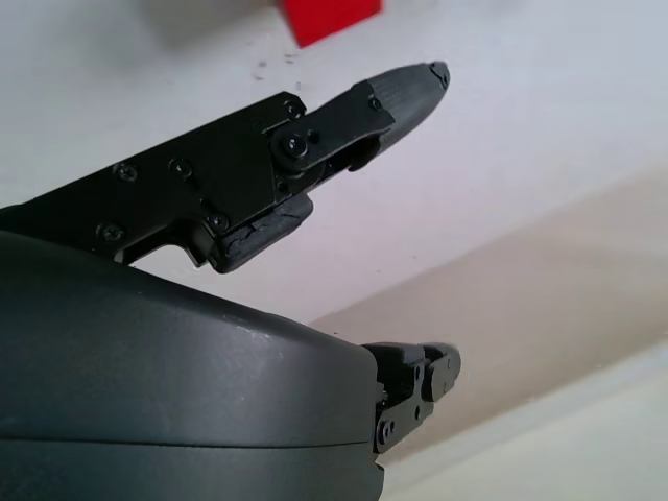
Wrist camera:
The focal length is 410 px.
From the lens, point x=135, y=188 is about 0.073 metres away.
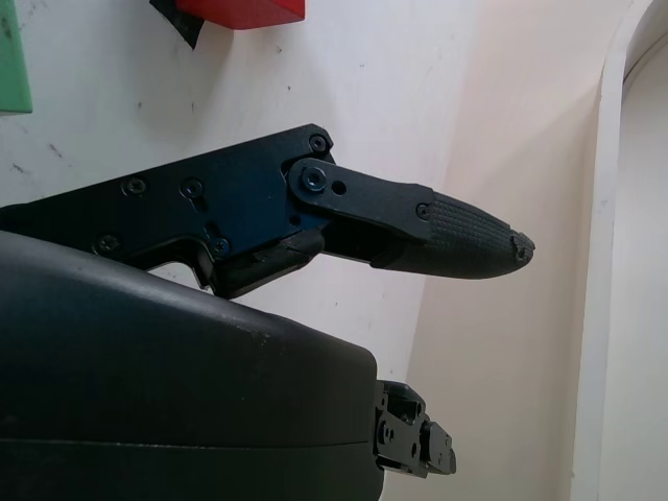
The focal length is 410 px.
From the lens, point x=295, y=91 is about 0.304 metres away.
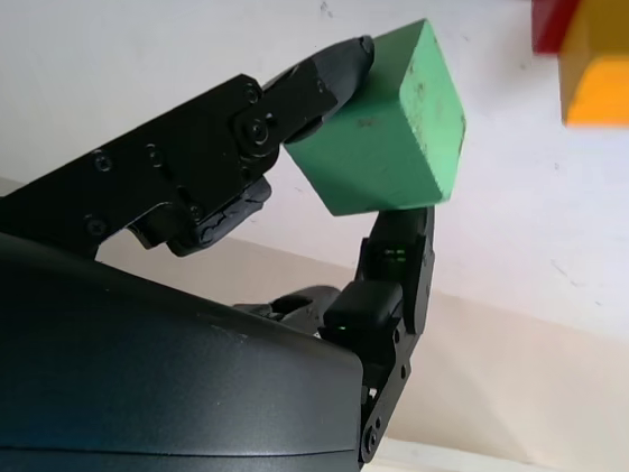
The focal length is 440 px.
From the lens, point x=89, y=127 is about 0.477 metres away.
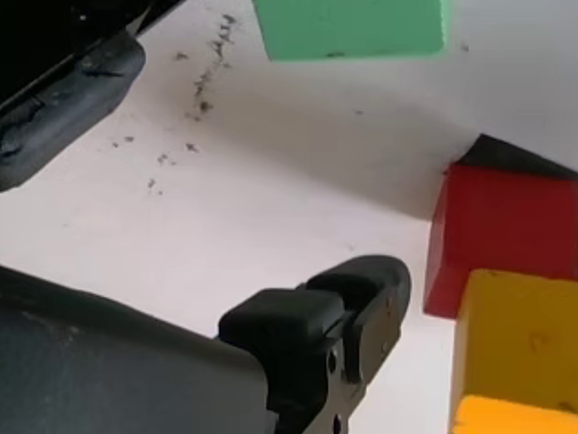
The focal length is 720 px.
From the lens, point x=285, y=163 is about 0.321 metres away.
